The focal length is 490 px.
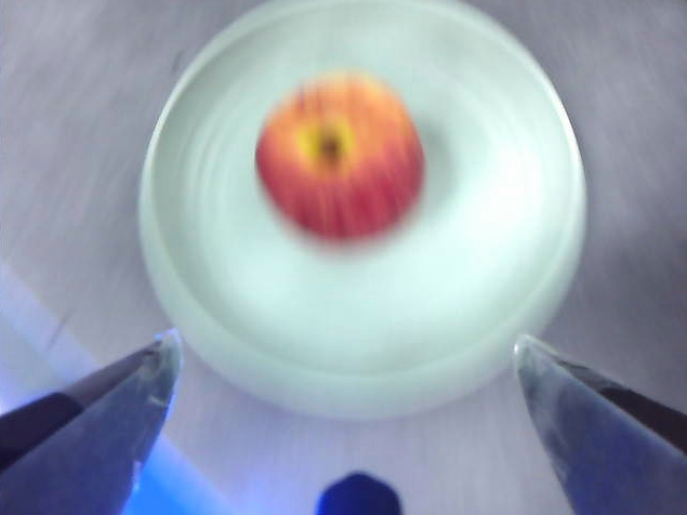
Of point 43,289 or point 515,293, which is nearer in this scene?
point 515,293

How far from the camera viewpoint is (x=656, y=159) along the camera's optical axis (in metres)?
0.24

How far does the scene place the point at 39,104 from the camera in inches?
10.64

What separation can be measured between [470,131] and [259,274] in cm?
12.8

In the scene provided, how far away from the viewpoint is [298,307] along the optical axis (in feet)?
0.79

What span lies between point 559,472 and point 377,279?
0.513 ft

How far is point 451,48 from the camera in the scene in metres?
0.25

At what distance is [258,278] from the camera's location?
24.7 cm

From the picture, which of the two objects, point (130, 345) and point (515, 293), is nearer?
point (515, 293)

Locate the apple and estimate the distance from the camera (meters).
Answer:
(340,155), 0.181 meters

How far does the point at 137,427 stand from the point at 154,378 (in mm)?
11

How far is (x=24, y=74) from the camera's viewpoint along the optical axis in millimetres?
273

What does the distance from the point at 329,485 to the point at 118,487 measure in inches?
6.94

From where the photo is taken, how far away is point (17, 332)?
0.847 feet

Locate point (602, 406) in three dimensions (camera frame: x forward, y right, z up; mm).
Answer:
(76, 41, -23)

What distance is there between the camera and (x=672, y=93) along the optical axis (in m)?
0.24

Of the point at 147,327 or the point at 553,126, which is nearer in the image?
the point at 553,126

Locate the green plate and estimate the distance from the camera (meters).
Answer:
[473, 322], 0.227 meters

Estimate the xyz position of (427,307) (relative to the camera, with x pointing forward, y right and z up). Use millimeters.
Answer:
(234, 41, -24)
